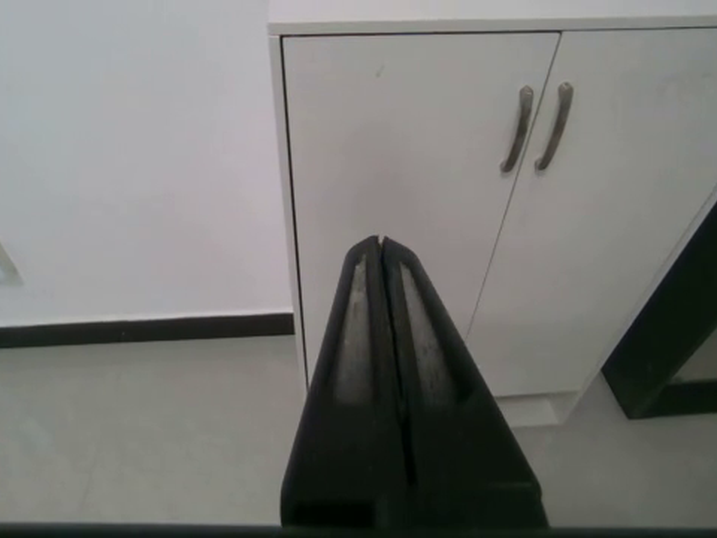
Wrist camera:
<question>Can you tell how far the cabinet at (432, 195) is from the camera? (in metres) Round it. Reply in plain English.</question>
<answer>The distance from the camera to the cabinet at (432, 195) is 0.50 m.</answer>
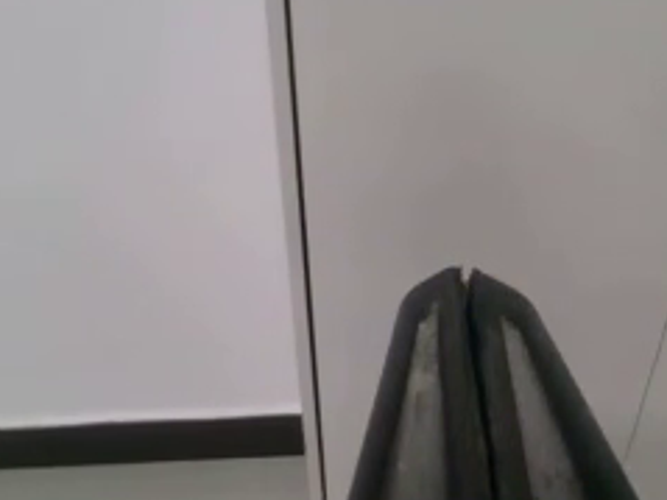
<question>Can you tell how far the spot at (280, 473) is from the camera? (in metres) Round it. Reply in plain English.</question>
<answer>The distance from the camera to the spot at (280, 473) is 1.02 m.</answer>
